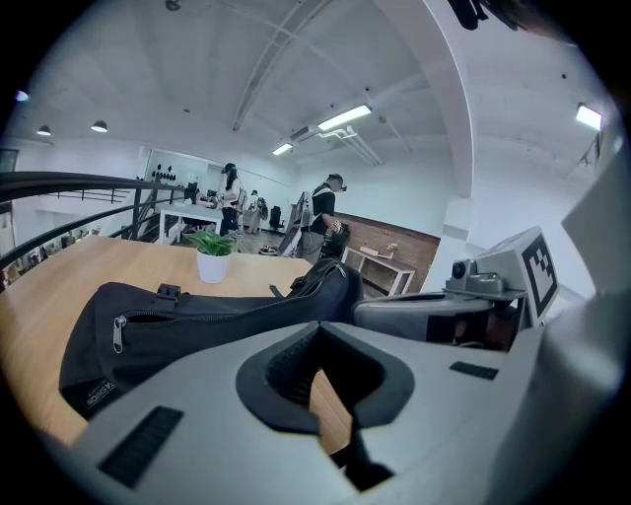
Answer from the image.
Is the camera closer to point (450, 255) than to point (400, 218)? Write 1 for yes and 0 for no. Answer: 1
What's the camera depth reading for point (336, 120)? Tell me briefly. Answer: Its depth is about 2.08 m.
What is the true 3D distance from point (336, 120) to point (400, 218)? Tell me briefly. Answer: About 2.15 m, straight-line.
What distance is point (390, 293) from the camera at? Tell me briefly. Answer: The camera is 2.09 m from point (390, 293).
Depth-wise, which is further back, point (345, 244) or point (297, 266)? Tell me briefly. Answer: The farther one is point (345, 244).
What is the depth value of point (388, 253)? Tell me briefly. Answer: 2.84 m.
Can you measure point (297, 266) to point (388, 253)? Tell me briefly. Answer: Just about 2.59 m.
